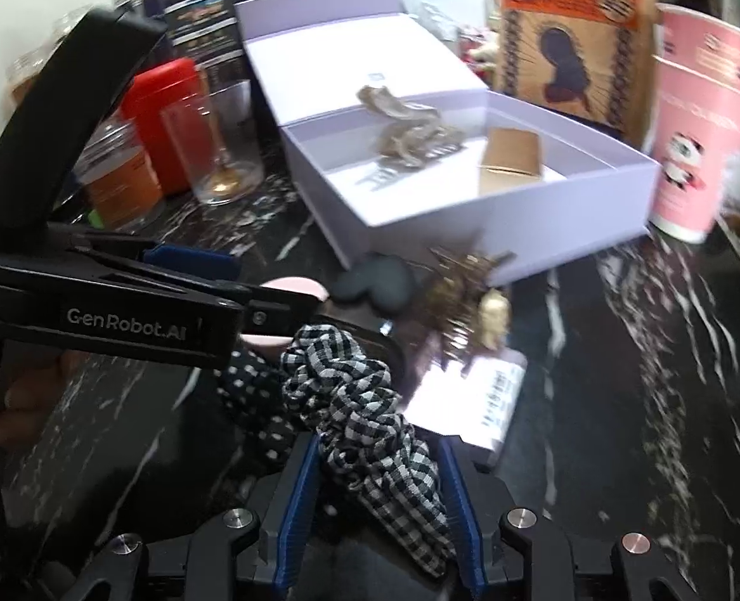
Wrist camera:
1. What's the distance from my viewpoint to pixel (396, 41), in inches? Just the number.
15.7
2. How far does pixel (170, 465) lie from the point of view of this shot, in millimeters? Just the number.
155
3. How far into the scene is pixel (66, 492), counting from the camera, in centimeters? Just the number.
14.4
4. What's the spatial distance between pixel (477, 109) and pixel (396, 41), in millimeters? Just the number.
139
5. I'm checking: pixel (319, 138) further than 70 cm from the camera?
No.
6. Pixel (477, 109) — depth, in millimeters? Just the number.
376
